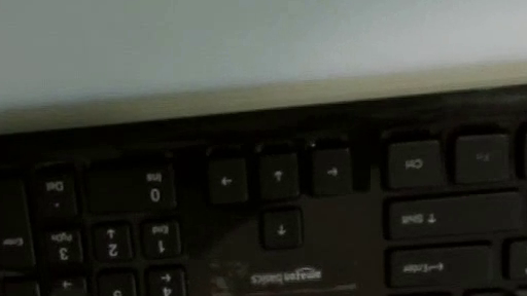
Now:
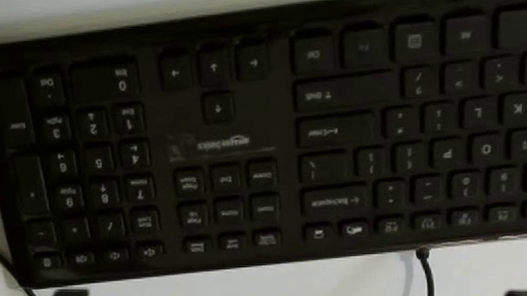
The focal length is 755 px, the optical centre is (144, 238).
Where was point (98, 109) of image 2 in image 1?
[120, 224]
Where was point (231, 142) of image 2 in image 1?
[296, 275]
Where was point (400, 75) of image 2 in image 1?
out of view
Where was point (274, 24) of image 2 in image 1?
[360, 122]
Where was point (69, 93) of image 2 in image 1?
[83, 201]
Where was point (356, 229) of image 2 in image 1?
out of view
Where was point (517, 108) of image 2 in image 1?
out of view
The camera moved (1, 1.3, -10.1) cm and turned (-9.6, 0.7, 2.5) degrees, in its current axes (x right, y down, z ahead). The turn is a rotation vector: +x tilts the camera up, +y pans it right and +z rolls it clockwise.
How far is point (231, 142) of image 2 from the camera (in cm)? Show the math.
Match in image 1: (296, 275)
Lens distortion: small
With the camera's turn undone = (296, 275) rotated by (9.6, -0.7, -2.5) degrees = (286, 142)
Parallax in x = 286 - 231 = 55 px
Pixels from centre = 286 - 144 = 142 px
Depth = (focal length * move right - pixels from centre * move ahead) / parallax = (755 * 1 - 142 * (-10.1)) / 55 = (755 - (-1434.2)) / 55 = 2189.2 / 55 = 39.8 cm
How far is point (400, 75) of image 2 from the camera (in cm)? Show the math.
Match in image 1: out of view, so can't triangulate
Estimated depth ~ 37.1 cm
